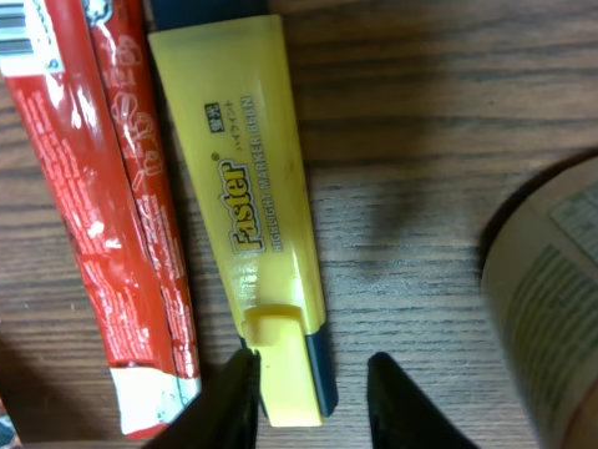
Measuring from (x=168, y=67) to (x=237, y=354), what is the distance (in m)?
0.060

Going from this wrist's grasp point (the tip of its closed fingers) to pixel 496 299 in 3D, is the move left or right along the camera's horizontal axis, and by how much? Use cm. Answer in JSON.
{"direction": "right", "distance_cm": 4.0}

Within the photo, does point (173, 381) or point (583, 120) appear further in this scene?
point (173, 381)

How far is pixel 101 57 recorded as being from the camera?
8.3 cm

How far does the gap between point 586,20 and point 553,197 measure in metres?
0.036

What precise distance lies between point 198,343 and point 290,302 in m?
0.044

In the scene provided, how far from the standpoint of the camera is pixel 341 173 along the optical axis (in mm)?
98

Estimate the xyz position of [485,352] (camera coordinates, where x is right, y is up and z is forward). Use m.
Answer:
(0.056, -0.038, 0.118)

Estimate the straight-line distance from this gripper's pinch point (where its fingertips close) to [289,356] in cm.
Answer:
1.4

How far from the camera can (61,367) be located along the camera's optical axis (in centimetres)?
14.2

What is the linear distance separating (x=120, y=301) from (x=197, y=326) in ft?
0.082

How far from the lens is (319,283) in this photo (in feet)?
0.346

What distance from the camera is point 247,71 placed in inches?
3.04

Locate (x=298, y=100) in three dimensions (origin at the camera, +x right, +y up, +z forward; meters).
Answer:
(0.000, 0.028, 0.091)

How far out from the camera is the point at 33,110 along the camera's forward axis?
0.087 metres

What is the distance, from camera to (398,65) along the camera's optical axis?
8.6cm

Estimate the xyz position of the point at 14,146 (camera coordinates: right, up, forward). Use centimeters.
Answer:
(-7.2, 2.0, 10.5)

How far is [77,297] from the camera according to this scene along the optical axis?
0.126 meters

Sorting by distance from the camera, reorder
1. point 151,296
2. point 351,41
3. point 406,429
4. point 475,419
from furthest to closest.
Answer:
point 475,419, point 151,296, point 351,41, point 406,429

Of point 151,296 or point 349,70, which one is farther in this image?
point 151,296

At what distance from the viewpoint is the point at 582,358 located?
0.192 ft

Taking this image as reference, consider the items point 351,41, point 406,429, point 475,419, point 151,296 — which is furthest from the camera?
point 475,419

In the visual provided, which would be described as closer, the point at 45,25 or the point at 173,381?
the point at 45,25

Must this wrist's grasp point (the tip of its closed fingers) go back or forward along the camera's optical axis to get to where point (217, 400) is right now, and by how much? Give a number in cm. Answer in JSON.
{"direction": "back", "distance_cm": 2.6}

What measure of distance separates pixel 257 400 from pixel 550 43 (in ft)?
0.339

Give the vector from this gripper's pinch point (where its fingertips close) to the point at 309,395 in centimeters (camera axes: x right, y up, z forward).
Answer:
(-0.1, -1.4, 1.9)

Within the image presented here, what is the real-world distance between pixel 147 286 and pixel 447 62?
9.1 cm
